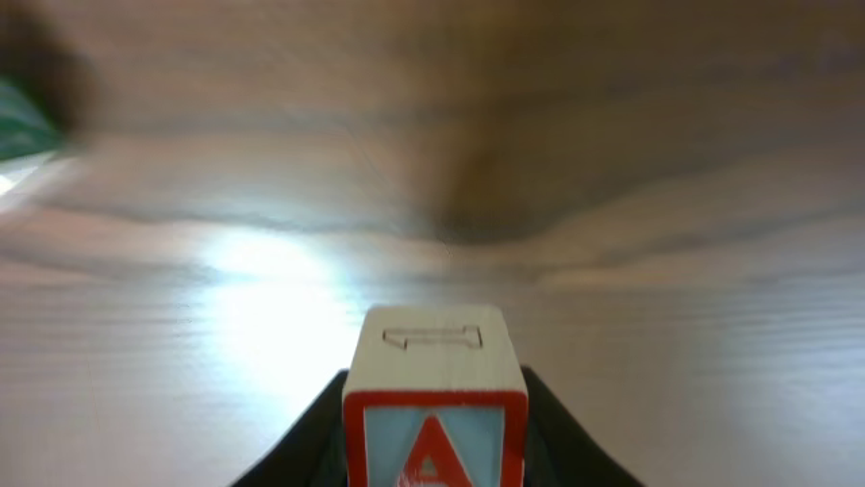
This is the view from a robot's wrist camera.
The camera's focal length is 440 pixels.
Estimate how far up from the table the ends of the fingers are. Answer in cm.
The tips are 4.6 centimeters up.
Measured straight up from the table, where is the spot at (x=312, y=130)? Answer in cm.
It's 0.0 centimeters up.
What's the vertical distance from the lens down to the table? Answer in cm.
The camera is at 12.2 centimeters.
